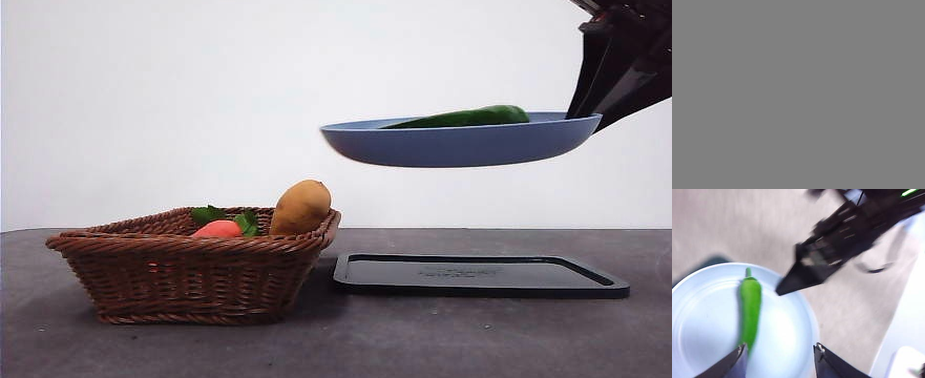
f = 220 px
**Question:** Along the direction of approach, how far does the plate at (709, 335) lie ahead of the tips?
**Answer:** 155 millimeters

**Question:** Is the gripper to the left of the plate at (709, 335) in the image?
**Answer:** nope

